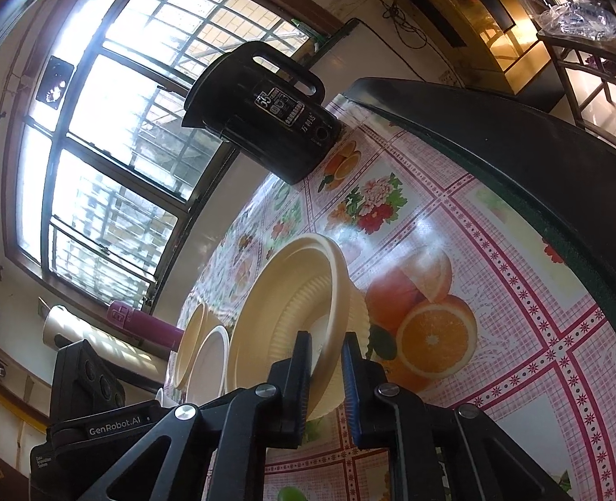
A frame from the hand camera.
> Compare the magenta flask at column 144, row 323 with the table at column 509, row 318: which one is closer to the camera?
The table.
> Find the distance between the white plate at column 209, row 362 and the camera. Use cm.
Approx. 28.7 cm.
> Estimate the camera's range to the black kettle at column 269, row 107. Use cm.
Approx. 35.4 cm.
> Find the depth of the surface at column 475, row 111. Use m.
Approx. 0.161 m.
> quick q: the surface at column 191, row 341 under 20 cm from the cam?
No.
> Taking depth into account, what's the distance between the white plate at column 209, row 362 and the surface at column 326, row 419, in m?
Approx. 0.194 m.
